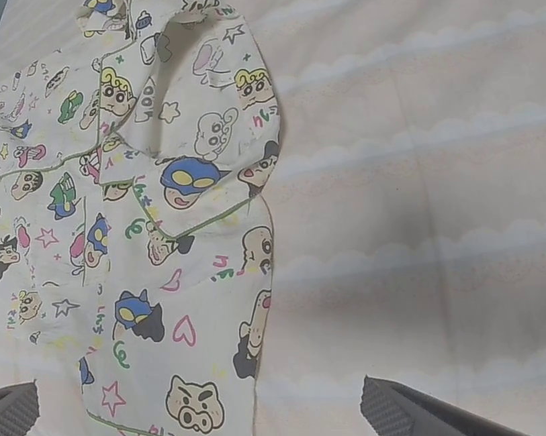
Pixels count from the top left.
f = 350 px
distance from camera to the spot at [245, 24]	31cm.
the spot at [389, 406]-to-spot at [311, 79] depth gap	19cm.
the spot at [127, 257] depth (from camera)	27cm.
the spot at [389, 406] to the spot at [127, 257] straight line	24cm.
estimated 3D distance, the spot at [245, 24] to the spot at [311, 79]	10cm.
